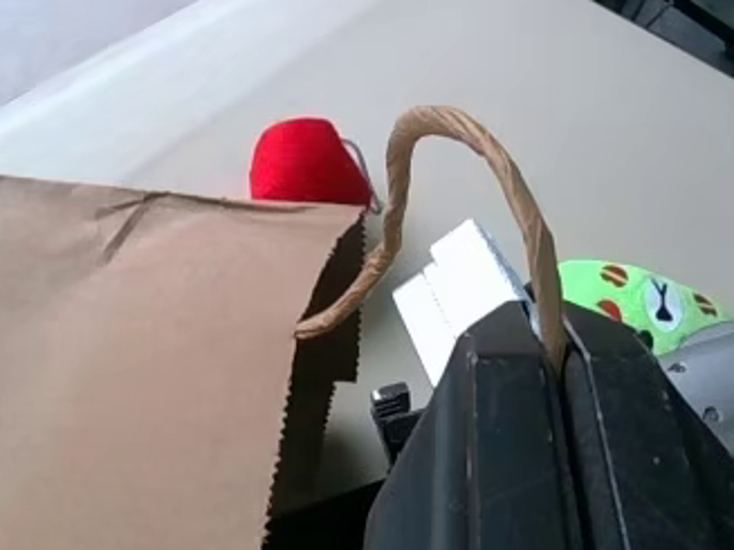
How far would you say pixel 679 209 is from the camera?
1.414ft

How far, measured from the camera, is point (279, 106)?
38.9cm

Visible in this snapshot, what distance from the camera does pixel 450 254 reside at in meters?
0.14

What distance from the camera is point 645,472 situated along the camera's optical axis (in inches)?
2.49

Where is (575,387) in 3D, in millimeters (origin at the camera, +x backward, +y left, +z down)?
(-75, -18, 10)

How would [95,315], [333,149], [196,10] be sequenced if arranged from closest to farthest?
[95,315], [333,149], [196,10]

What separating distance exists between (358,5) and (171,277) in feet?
1.12

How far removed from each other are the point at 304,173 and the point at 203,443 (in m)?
0.18

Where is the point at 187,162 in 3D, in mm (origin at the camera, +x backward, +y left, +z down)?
(-343, 67, -42)

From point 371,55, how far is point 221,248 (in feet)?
0.97

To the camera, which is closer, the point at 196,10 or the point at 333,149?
the point at 333,149

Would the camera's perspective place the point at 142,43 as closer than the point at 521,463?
No

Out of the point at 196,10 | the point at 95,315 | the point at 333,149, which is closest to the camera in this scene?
the point at 95,315

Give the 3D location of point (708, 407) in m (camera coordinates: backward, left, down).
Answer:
(-0.212, -0.085, 0.033)

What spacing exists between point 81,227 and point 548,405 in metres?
0.15

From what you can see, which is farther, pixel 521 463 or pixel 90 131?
pixel 90 131

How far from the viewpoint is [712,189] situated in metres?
0.46

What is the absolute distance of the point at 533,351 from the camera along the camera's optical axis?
78mm

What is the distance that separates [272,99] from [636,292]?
0.18 m

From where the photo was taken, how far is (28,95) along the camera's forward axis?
34.0 centimetres

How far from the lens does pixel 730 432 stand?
0.693 ft

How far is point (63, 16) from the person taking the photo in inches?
14.98

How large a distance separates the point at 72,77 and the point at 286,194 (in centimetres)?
11.3
